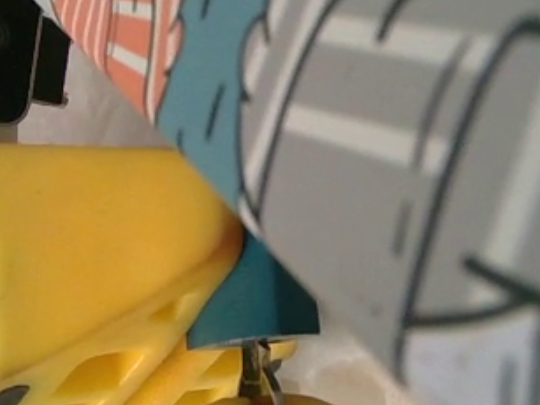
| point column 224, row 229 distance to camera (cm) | 9 |
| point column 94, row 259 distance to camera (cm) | 9 |
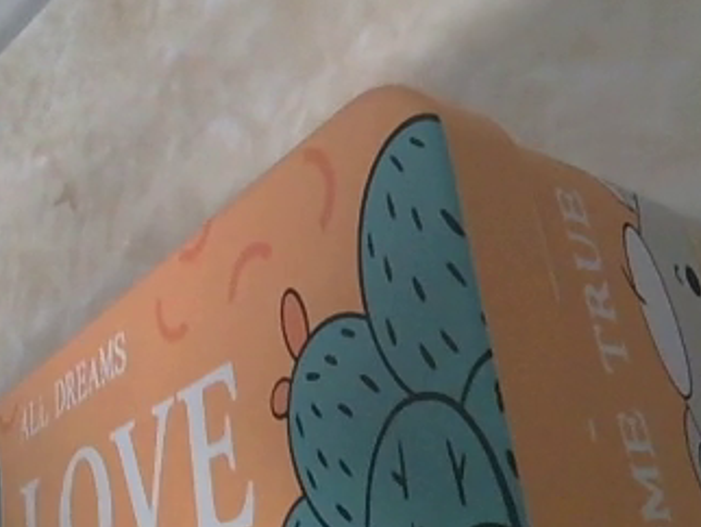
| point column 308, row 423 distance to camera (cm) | 10 |
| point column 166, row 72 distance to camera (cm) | 32 |
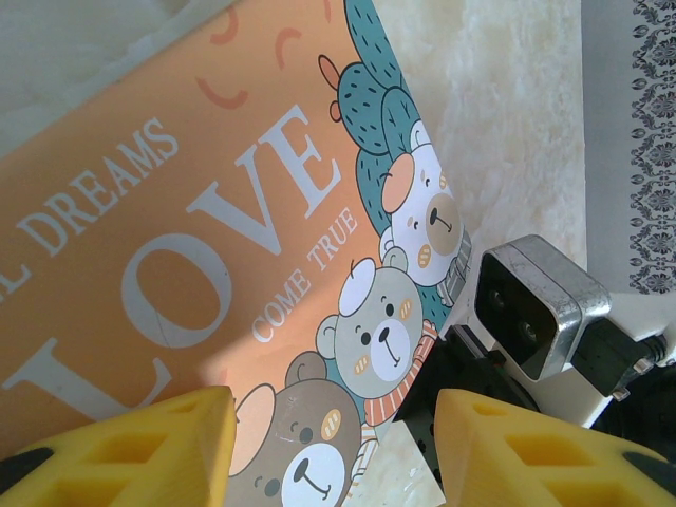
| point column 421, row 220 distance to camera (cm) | 15 |
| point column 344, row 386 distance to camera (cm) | 13 |
